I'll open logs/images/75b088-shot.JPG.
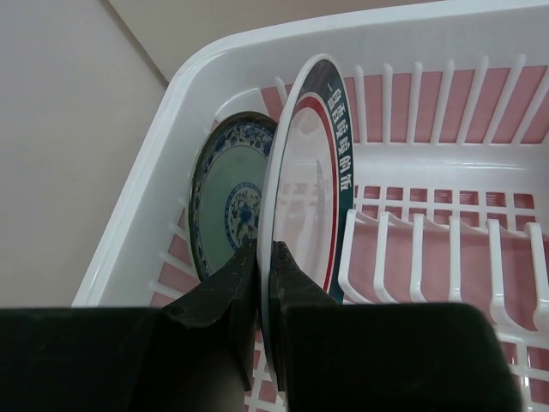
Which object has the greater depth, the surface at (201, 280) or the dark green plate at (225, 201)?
the dark green plate at (225, 201)
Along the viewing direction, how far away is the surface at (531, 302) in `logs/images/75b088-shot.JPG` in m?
0.227 metres
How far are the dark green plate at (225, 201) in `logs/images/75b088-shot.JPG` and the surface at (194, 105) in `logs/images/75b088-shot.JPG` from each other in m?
0.079 metres
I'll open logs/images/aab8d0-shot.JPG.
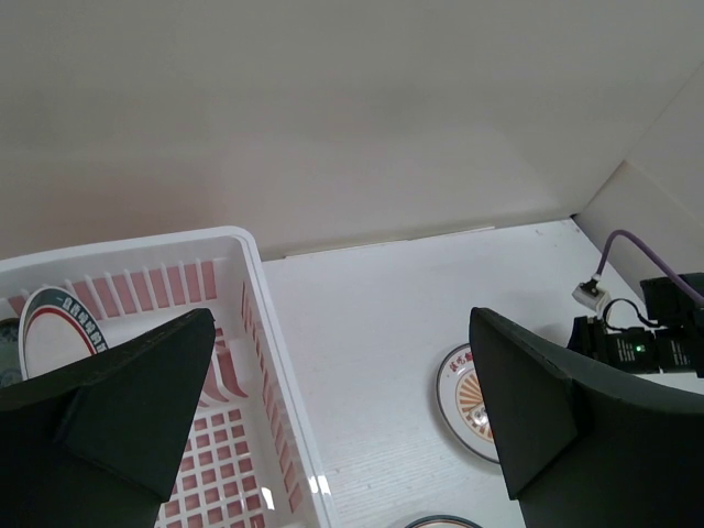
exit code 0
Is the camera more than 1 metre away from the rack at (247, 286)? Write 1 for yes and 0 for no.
0
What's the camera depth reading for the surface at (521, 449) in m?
0.105 metres
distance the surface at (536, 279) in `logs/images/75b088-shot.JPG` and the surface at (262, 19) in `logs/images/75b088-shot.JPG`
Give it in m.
0.310 metres
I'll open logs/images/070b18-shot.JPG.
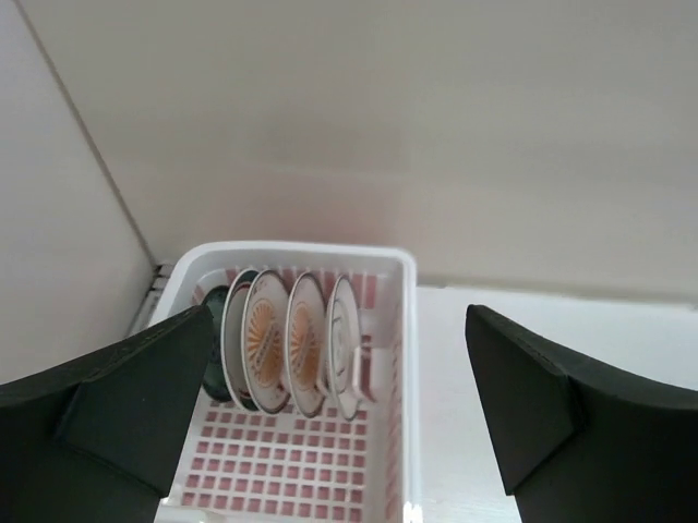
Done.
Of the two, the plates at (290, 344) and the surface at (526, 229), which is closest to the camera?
the plates at (290, 344)
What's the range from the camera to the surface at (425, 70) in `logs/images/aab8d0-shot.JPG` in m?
0.519 metres
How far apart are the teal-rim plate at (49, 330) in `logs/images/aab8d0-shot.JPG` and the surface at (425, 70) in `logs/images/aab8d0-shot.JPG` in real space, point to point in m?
0.491 metres
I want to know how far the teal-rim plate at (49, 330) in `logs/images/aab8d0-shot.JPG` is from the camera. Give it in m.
0.400 metres
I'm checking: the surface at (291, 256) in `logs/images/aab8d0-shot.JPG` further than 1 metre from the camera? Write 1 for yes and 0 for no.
0
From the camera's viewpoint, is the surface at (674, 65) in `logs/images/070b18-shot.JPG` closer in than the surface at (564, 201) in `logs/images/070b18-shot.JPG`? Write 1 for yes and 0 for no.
1
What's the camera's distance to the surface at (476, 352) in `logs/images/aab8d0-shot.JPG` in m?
0.141 metres
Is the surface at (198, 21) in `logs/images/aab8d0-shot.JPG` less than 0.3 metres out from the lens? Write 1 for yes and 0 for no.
0
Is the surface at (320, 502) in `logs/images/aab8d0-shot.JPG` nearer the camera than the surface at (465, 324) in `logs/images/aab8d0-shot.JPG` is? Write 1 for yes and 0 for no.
1
